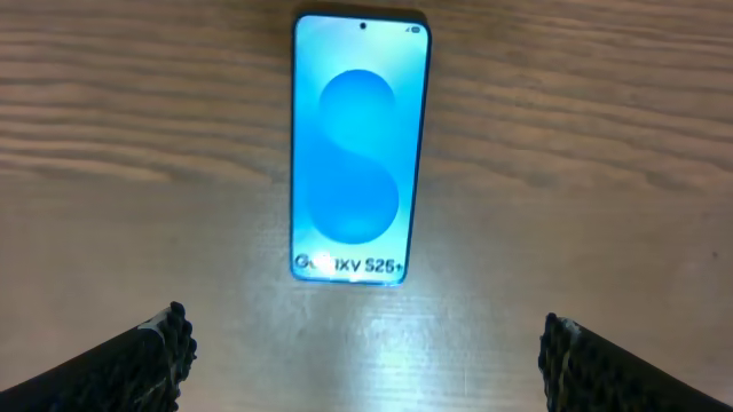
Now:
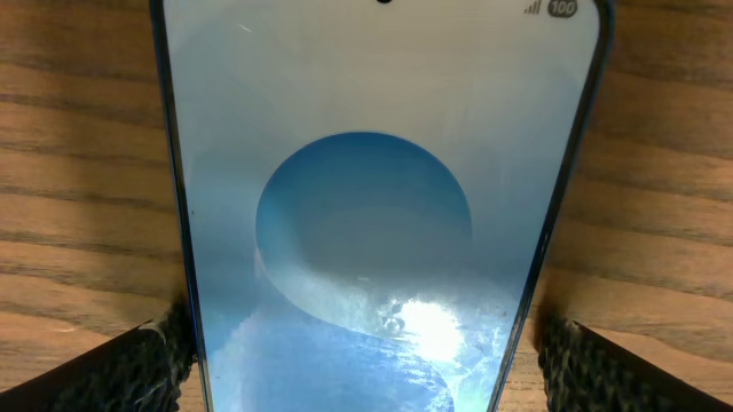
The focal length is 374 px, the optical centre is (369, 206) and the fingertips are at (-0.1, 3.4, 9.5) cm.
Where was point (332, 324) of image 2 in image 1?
[347, 149]
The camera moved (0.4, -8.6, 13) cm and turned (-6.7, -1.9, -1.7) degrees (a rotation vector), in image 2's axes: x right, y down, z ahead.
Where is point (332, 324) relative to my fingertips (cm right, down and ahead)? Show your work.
Match in image 1: (347, 149)
Lens distortion: small
Without the rotation = (347, 149) rotated by (6.7, 1.9, 1.7) degrees = (361, 103)
Parallax in y = 103 - 324 = -221 px
Pixels from centre = 103 - 206 = -103 px
Depth = (focal length · move down - pixels from centre · move ahead) / parallax = (374 · (-8.6) - (-103) · 13) / (-221) = (-3216.4 - (-1339)) / (-221) = -1877.4 / (-221) = 8.5 cm
Right of the camera = (x - centre x) · depth / focal length = (332 - 369) · 8.5 / 374 = -0.8 cm
Down from the camera = (y - centre y) · depth / focal length = (324 - 206) · 8.5 / 374 = 2.7 cm
Offset = (right, down, depth) - fingertips = (-0.8, 2.7, 8.5) - (-0.1, 3.4, 9.5) = (-0.7, -0.7, -1.0) cm
Between the fingers? maybe
